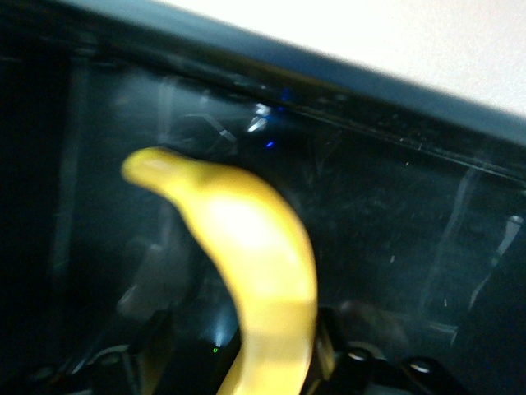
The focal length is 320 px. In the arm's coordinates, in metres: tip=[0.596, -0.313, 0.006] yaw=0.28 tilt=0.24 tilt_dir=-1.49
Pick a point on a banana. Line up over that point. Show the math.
Banana: at (251, 234)
Spot straight below the gripper: (245, 321)
Error right in the picture ≈ 0.006 m
Error up in the picture ≈ 0.057 m
Picture right, in the arm's axes = (cos(yaw), sin(yaw)) = (cos(0.28), sin(0.28)) = (0.961, 0.276)
Picture up, in the arm's axes = (-sin(yaw), cos(yaw)) = (-0.276, 0.961)
Move = error right × picture right + error up × picture up = 0.006 × (0.961, 0.276) + 0.057 × (-0.276, 0.961) = (-0.010, 0.056) m
New position = tip + move = (0.596, -0.313) + (-0.010, 0.056) = (0.586, -0.257) m
Distance to move = √((-0.010)² + 0.056²) = 0.057 m
Already lined up (within 0.02 m)? 0.057 ≥ 0.02, so no
